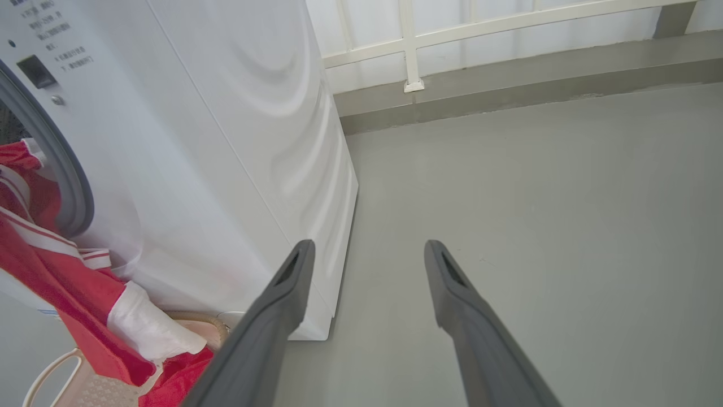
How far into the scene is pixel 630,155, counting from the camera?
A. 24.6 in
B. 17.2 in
A
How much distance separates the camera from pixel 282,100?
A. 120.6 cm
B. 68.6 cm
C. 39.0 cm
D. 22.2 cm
C
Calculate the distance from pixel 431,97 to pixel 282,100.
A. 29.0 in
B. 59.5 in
A
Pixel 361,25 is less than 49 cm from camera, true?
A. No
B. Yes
A
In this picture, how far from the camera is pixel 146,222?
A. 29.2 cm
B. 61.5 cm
A
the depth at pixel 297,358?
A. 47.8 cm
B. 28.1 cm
A
